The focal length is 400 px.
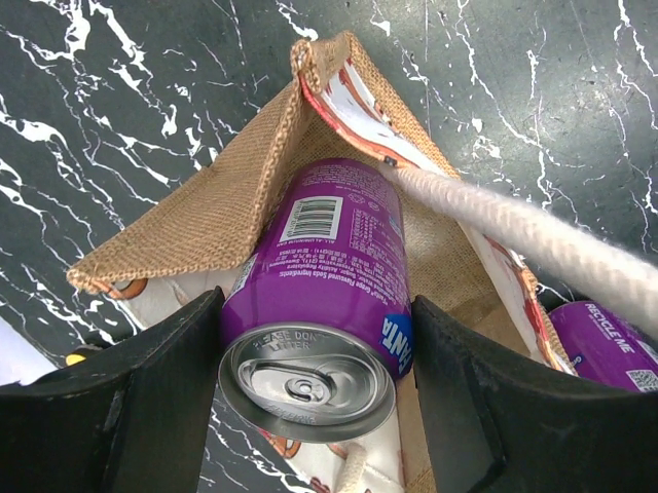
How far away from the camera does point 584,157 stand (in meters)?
0.256

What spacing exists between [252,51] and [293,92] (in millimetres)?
166

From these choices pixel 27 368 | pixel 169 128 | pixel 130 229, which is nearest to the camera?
pixel 130 229

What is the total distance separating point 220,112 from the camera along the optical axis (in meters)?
0.270

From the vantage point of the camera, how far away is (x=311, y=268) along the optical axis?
0.117m

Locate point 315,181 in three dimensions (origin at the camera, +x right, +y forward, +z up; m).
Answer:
(-0.003, 0.168, 0.028)

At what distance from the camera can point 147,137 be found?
0.283 metres

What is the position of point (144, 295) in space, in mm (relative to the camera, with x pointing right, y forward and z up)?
(-68, 154, -18)

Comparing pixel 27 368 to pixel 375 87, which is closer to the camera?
pixel 375 87

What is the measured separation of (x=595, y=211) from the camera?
270 millimetres

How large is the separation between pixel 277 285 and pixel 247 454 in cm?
37.8

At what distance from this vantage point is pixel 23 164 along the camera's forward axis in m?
0.304

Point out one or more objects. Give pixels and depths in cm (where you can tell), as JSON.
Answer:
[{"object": "rope handle", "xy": [536, 241]}, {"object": "purple can", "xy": [329, 288], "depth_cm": 11.2}]

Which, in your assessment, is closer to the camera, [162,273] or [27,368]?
[162,273]

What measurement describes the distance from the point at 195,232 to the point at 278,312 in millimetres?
69

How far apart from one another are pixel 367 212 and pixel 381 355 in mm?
59

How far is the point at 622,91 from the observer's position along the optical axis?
0.778 feet

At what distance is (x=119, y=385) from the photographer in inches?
2.69
